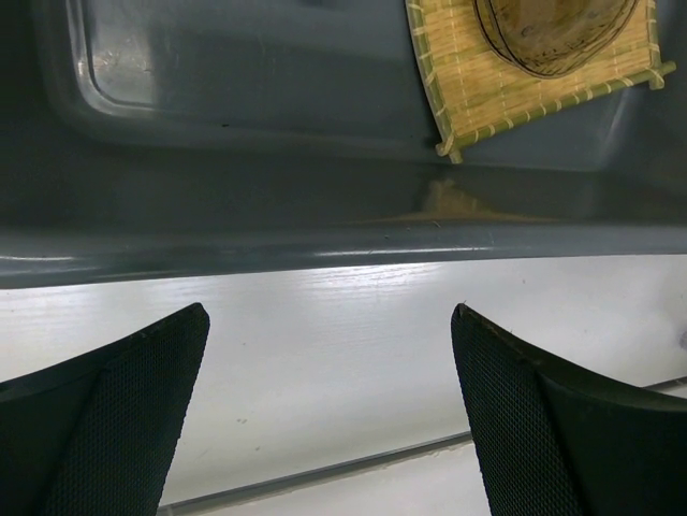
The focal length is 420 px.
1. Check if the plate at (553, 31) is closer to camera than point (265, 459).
yes
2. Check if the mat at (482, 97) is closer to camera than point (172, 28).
no
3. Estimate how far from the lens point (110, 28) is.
23.0 centimeters
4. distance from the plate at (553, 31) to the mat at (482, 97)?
6.9 centimeters
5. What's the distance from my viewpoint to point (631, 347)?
55.2 centimeters
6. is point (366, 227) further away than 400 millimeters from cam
no
